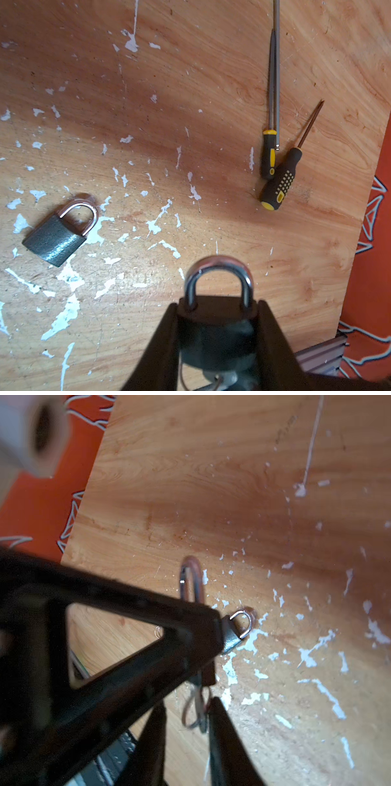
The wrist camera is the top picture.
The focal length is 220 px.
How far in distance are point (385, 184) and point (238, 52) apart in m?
0.518

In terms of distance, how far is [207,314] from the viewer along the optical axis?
3.35 inches

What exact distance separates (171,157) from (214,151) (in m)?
0.053

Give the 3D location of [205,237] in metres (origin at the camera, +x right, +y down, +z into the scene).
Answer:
(0.013, 0.046, 0.266)

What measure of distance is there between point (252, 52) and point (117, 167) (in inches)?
7.85

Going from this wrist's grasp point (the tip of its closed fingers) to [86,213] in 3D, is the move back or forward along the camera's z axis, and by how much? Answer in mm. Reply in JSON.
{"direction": "forward", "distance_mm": 107}

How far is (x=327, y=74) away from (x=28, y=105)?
0.387m

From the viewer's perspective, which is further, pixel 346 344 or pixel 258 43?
pixel 346 344

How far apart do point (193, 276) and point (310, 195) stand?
335 millimetres

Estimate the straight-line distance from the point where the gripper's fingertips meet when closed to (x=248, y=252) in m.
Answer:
0.223

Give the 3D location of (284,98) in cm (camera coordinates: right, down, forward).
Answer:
(12.5, -12.7, 29.1)

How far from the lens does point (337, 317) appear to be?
18.88 inches

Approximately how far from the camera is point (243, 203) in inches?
11.28

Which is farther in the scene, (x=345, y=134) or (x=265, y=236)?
(x=345, y=134)

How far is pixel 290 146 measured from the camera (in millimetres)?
311

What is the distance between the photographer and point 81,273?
20.9 cm

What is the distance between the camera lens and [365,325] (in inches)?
19.91

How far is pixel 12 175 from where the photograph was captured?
174 mm

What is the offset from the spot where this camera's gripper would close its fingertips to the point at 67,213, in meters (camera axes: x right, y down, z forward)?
(-0.114, -0.034, 0.100)

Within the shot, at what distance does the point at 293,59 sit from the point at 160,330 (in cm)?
33.7

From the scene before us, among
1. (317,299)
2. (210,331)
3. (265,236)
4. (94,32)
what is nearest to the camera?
(210,331)

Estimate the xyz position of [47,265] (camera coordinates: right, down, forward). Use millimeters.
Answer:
(-121, 54, 196)

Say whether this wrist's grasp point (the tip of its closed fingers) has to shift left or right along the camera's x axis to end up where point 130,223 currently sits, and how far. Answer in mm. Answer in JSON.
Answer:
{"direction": "left", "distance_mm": 71}

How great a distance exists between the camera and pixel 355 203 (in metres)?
0.439

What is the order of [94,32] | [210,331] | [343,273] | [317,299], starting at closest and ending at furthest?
[210,331] < [94,32] < [317,299] < [343,273]

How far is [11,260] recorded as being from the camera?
0.184 meters
